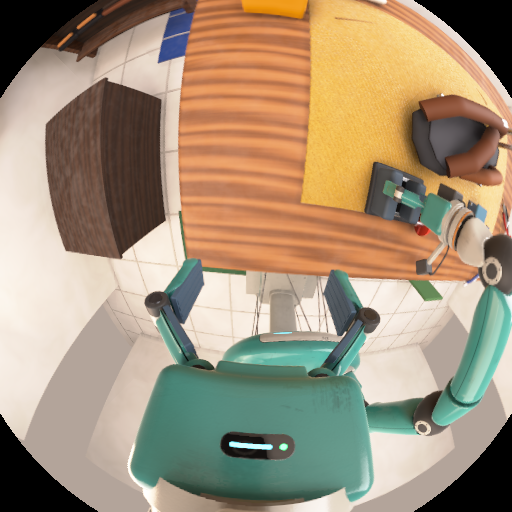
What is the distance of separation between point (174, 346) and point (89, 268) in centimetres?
186.5

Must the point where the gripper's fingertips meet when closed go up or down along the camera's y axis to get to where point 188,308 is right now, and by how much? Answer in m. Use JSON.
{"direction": "down", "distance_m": 0.019}

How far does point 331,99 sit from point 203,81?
259 mm

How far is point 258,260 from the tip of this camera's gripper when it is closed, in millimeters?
303

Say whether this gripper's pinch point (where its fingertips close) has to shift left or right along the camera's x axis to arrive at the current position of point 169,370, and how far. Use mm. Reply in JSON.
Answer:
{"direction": "left", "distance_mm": 35}

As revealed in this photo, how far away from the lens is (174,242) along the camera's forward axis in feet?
4.28

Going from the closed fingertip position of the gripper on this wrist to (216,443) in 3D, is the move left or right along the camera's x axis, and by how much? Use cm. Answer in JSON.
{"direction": "left", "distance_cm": 1.7}

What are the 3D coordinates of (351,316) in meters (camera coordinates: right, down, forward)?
(0.055, 0.035, 0.091)

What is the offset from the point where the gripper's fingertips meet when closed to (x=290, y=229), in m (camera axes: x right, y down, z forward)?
(0.069, -0.075, 0.257)

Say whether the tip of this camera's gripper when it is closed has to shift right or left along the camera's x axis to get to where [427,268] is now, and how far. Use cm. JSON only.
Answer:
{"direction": "right", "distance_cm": 26.6}

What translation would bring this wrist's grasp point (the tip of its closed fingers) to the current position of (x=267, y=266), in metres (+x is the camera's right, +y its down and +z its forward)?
(0.021, 0.010, 0.310)

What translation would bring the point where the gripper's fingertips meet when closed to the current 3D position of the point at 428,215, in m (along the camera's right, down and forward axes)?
(0.244, -0.075, 0.039)

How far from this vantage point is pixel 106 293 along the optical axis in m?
1.41

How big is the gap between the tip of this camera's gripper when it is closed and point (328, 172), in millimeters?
293

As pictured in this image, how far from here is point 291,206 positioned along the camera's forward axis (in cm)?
36.6

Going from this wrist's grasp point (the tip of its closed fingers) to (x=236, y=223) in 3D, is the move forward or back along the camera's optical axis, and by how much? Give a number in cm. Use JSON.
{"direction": "forward", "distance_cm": 25.9}

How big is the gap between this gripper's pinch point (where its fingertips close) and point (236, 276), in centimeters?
130.4

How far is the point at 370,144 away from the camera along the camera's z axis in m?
0.27

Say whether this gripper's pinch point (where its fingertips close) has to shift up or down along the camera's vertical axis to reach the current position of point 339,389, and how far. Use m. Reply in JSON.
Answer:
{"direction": "down", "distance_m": 0.026}

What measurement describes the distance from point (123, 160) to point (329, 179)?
94.3 centimetres
